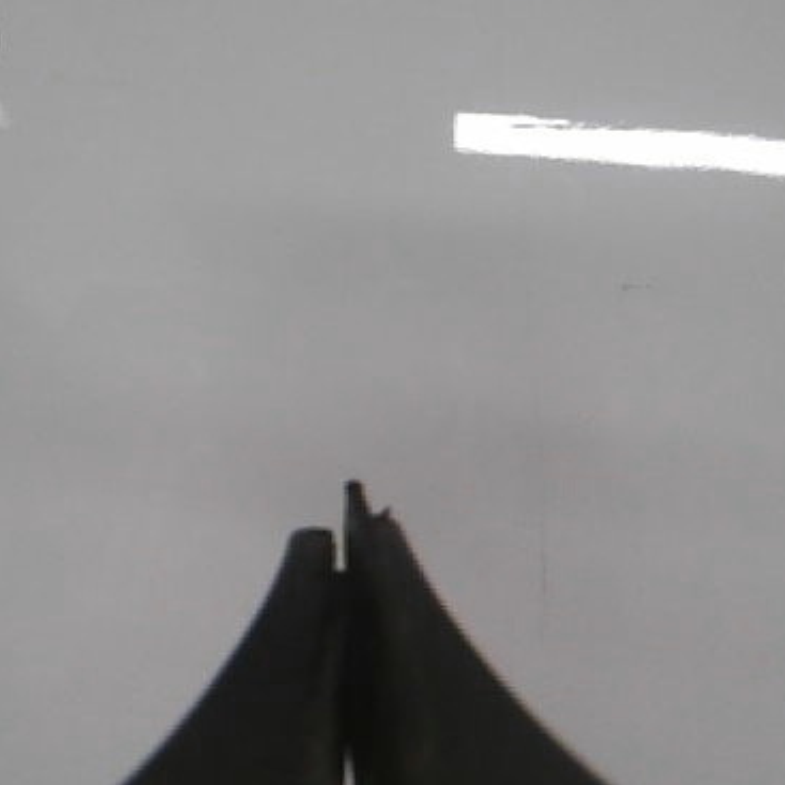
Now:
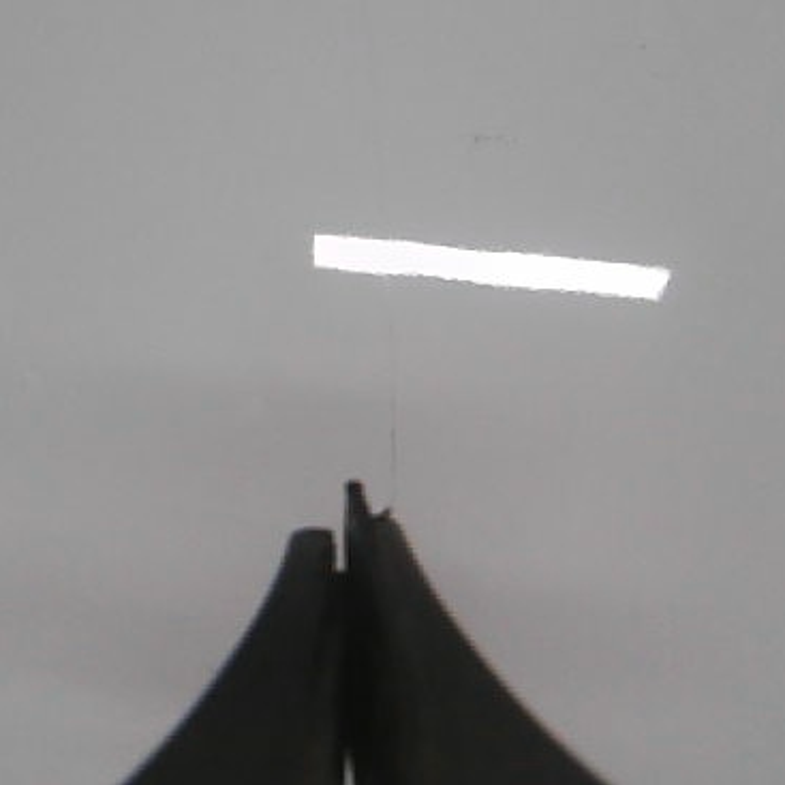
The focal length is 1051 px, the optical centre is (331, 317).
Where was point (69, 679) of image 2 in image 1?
hidden
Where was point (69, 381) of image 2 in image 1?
[249, 506]
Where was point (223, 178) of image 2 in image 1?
[383, 327]
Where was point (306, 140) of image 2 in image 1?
[460, 292]
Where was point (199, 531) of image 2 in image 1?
hidden
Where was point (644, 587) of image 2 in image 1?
[782, 713]
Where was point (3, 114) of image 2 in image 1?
[182, 267]
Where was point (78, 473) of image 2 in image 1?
[259, 585]
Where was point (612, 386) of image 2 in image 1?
[756, 530]
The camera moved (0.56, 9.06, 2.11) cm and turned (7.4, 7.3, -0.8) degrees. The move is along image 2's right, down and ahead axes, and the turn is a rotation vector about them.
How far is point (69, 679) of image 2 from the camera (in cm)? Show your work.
In image 1: hidden, so can't triangulate
Estimated depth ≈ 32.4 cm
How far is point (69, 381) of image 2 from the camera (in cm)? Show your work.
In image 1: (249, 506)
Lens distortion: small
Corrected for the turn = (249, 506) rotated by (-7.4, -7.3, 0.8) degrees = (103, 653)
Shift in y = 653 - 381 = 272 px
Pixels from centre = 653 - 317 = 336 px
Depth = (focal length · move down - pixels from centre · move ahead) / shift = (1051 · 9.06 - 336 · 2.11) / 272 = (9522.06 - 708.96) / 272 = 8813.1 / 272 = 32.4 cm
